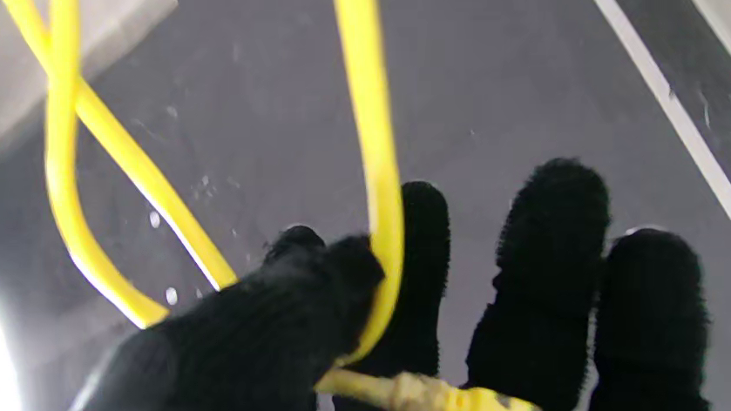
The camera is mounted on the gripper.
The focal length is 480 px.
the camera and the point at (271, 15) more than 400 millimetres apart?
Yes
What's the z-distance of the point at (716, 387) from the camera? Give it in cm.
38.0 centimetres
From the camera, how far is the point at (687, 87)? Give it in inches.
16.5 inches
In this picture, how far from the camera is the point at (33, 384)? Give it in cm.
73.1 centimetres
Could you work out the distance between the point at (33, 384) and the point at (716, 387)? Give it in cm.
91.4 centimetres
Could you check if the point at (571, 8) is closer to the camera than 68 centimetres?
Yes
